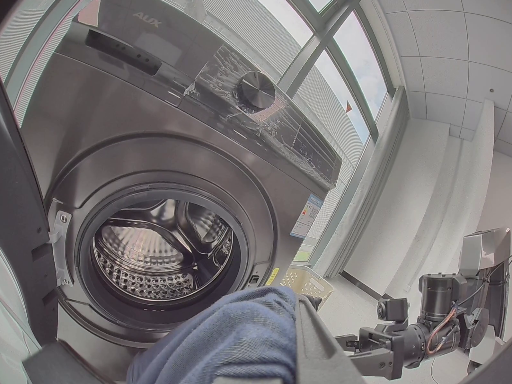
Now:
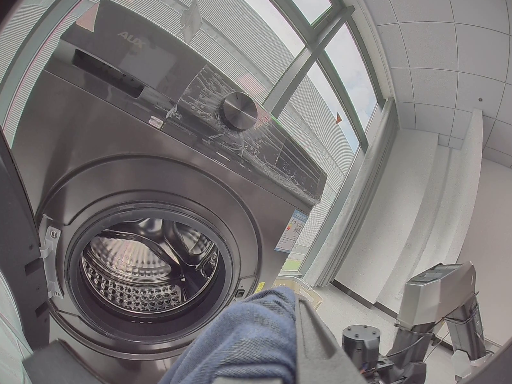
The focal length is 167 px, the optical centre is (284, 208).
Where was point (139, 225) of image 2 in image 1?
[151, 213]
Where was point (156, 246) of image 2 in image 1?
[168, 234]
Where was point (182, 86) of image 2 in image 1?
[200, 64]
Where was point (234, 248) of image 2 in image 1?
[250, 231]
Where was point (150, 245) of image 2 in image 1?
[162, 233]
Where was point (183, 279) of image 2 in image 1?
[195, 267]
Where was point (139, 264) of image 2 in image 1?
[151, 253]
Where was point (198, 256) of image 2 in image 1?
[211, 244]
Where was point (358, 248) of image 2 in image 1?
[368, 240]
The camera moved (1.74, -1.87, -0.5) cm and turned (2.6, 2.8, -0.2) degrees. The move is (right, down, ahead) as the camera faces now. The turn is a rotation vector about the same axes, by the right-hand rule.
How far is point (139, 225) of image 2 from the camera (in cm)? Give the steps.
Match in image 1: (151, 213)
Lens distortion: too large to triangulate
Depth by eye ≈ 40.4 cm
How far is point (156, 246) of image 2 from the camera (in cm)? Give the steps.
Match in image 1: (168, 234)
Lens distortion: too large to triangulate
Depth by eye ≈ 45.7 cm
